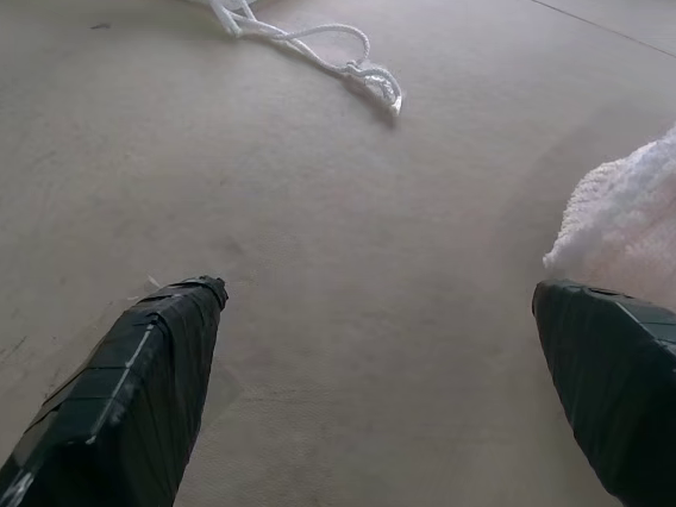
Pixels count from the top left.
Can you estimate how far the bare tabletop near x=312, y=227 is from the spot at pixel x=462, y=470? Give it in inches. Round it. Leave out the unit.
3
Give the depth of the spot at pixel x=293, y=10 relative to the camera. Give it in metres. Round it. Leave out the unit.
0.25
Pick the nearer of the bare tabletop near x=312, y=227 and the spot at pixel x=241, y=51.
bare tabletop near x=312, y=227
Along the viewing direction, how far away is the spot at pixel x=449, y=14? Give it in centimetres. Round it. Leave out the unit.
27
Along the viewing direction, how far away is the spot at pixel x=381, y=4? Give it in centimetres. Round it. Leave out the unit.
27
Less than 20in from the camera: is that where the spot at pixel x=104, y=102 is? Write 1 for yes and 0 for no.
1
